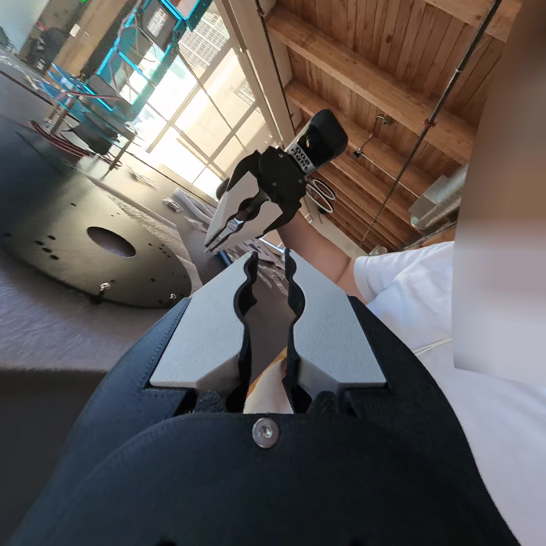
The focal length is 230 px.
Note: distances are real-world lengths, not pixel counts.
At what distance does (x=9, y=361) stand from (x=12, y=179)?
0.520 feet

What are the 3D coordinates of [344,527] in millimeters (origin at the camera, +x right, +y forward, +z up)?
(12, 38, -43)

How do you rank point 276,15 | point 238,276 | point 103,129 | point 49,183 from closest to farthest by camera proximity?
point 238,276, point 49,183, point 103,129, point 276,15

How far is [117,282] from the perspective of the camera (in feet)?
0.541

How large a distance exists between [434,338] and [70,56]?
11.749 feet

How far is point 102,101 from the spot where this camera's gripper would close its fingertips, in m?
0.357

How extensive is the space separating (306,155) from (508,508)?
1.075 feet

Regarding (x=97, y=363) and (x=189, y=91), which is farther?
(x=189, y=91)

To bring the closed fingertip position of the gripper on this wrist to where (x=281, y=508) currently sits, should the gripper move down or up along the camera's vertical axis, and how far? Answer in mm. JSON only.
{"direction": "down", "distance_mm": 56}

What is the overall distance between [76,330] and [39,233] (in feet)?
0.249

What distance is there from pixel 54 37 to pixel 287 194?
11.953ft

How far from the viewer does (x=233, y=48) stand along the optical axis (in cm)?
344.5

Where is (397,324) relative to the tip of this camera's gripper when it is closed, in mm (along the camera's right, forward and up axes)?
(154, 130, -78)

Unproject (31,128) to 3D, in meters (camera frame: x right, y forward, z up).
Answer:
(-0.286, 0.271, 0.171)

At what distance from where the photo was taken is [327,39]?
10.004 feet

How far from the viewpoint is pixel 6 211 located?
0.470 feet

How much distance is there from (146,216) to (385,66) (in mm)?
3772

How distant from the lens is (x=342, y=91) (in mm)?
3703

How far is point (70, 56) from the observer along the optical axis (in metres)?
2.189

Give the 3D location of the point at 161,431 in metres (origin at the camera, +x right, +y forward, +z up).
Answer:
(-0.025, 0.051, -0.035)

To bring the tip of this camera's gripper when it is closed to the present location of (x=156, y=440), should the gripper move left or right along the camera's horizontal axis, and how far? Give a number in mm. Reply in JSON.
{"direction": "left", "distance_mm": 24}

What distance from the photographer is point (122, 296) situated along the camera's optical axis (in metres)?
0.159

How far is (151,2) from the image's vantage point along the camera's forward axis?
0.982 ft

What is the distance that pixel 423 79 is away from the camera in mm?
2557

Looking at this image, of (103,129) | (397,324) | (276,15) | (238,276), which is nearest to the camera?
(238,276)

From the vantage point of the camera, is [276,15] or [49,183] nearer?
[49,183]

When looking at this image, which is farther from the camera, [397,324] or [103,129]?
[103,129]
